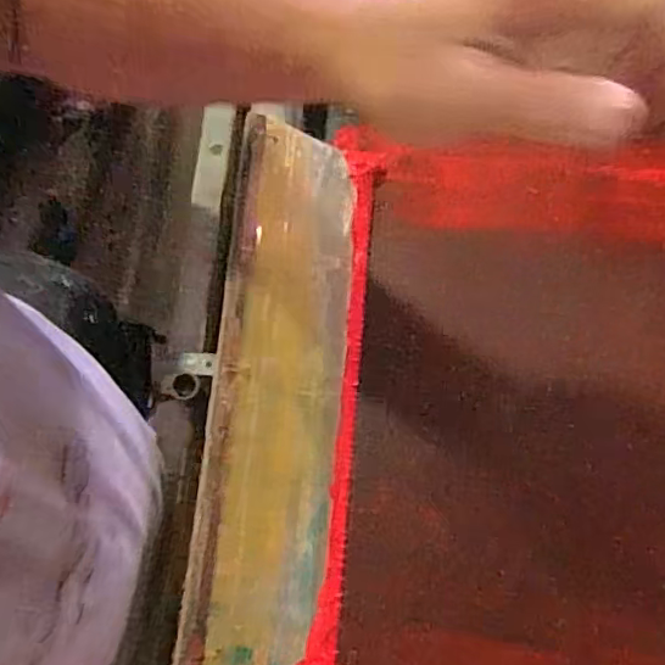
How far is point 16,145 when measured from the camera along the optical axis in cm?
55.8

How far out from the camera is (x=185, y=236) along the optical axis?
1.984 feet

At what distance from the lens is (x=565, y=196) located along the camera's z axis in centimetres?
57.5

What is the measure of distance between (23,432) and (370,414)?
0.28 meters

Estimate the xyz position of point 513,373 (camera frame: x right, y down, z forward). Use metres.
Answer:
(0.148, 0.034, 0.572)

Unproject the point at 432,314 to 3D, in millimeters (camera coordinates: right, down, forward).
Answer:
(83, -15, 581)

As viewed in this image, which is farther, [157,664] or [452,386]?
[452,386]

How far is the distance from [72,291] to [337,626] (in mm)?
364

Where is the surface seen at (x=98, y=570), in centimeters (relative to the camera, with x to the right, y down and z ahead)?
(-13.2, 13.4, 38.7)

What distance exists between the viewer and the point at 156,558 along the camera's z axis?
489 millimetres

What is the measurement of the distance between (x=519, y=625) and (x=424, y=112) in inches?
15.16

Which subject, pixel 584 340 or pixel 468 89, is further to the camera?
pixel 584 340

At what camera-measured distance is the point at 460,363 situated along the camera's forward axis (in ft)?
1.88

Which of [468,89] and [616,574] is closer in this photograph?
[468,89]

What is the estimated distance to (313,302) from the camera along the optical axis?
511 millimetres

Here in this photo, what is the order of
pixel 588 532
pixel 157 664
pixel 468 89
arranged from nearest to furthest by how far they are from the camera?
1. pixel 468 89
2. pixel 157 664
3. pixel 588 532

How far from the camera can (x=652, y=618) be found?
0.50m

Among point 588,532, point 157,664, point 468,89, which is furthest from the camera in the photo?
point 588,532

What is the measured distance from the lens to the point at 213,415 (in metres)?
0.45

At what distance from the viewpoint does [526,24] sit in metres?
0.27

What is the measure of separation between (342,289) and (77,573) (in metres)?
0.27

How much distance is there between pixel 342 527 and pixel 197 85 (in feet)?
1.02

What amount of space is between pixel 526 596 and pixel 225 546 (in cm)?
23.4
